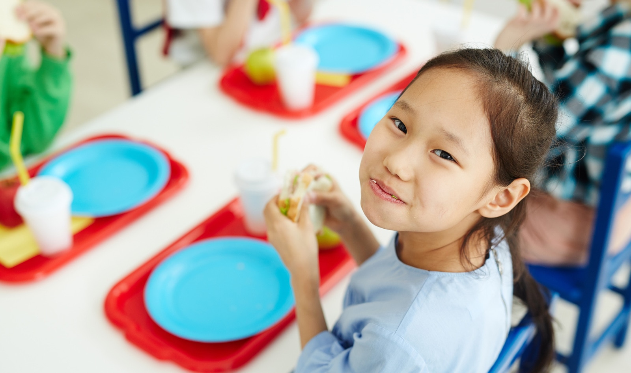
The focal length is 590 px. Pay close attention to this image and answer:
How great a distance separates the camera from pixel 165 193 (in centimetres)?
113

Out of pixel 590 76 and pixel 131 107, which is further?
pixel 131 107

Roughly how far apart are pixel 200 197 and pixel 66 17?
9.64 ft

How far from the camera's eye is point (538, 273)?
1.26m

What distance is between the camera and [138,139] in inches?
50.4

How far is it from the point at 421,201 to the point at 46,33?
0.94m

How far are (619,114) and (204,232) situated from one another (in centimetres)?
83

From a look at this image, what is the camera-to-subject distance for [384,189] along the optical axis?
0.69 meters

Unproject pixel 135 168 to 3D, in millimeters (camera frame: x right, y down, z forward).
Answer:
(-374, -38, 1225)

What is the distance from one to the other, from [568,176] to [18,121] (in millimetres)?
1022

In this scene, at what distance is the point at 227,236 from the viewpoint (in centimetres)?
109

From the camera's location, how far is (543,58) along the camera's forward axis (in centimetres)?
134

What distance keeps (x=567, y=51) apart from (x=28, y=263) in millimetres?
1395

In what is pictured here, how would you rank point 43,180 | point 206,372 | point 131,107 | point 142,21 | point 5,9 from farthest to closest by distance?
1. point 142,21
2. point 131,107
3. point 5,9
4. point 43,180
5. point 206,372

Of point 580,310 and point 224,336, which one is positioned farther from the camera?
point 580,310

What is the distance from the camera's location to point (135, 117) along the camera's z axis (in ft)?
4.51

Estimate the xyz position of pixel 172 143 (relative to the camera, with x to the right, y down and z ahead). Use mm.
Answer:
(-315, -95, 1292)

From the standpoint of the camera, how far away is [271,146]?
1276 mm

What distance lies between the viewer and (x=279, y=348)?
88 cm

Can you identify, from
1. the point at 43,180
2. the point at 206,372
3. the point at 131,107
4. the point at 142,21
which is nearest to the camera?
the point at 206,372

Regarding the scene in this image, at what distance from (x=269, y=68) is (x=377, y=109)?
0.28 metres

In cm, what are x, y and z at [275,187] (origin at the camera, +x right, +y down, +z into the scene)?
(-7, 0, 104)

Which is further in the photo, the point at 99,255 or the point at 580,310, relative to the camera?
the point at 580,310
